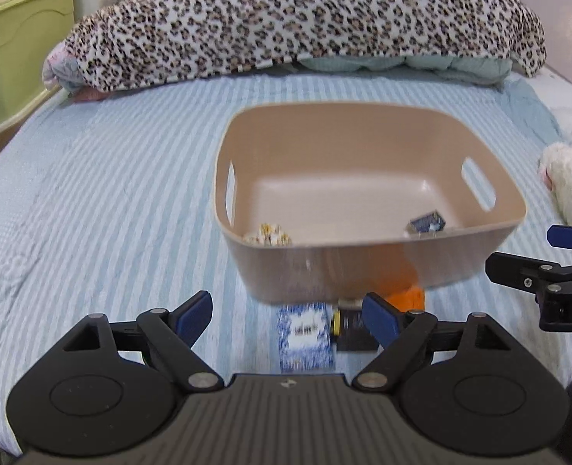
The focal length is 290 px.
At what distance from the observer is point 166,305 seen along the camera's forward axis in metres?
0.279

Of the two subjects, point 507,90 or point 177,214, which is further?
point 507,90

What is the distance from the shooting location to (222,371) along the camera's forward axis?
23.9 centimetres

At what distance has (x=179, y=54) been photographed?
0.576m

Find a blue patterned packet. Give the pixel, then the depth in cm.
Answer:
(306, 336), 24.0 cm

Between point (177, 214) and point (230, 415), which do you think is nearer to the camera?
point (230, 415)

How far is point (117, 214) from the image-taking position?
1.173ft

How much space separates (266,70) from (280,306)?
0.605 m

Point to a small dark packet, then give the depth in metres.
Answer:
[427,222], 0.314 metres

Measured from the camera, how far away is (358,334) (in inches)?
9.15

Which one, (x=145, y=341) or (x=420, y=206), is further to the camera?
(x=420, y=206)

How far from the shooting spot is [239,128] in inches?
11.88

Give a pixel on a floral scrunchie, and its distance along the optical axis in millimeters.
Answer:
(270,235), 315 millimeters

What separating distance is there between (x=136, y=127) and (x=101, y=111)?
206mm

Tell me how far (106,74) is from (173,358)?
0.809 meters

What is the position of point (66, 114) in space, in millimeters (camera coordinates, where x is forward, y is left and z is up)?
(623, 659, 348)

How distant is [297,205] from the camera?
1.201 ft

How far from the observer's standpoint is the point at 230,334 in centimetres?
26.2

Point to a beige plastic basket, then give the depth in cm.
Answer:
(384, 268), 22.1 cm

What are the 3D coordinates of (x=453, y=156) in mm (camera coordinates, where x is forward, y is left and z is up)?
(329, -224, 101)

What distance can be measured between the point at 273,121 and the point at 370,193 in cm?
16.0
